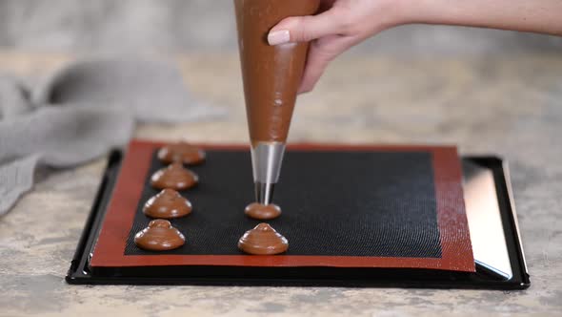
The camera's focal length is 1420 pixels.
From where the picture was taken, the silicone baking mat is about 1.229m away.
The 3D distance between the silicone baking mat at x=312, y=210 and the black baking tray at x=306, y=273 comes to 0.133m.
